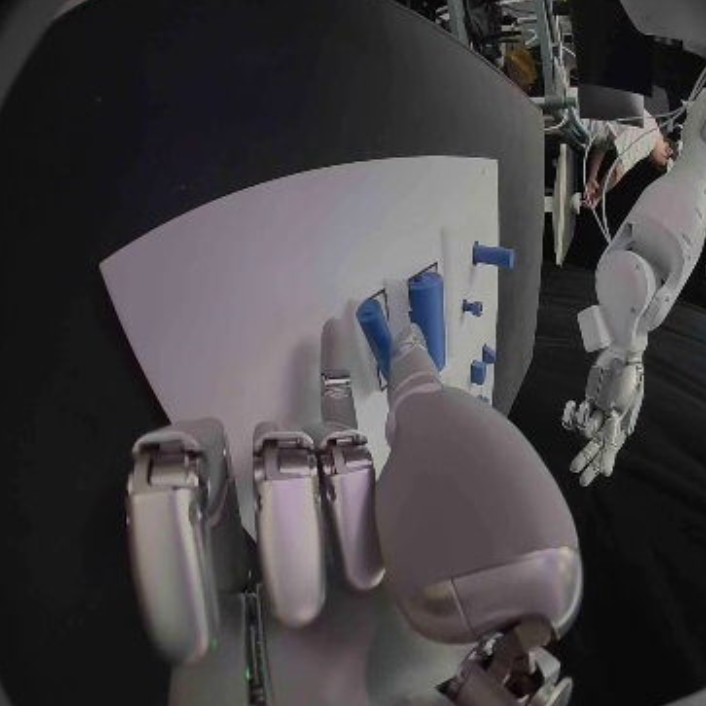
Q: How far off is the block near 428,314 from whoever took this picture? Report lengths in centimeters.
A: 17.6 cm.
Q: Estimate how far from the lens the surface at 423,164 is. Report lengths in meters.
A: 0.192 m.
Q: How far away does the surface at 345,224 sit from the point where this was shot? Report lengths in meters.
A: 0.153 m.
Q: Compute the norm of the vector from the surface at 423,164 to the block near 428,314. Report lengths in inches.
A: 4.1 in.
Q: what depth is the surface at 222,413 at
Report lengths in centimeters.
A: 11.9 cm.
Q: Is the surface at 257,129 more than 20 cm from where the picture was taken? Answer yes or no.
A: No.
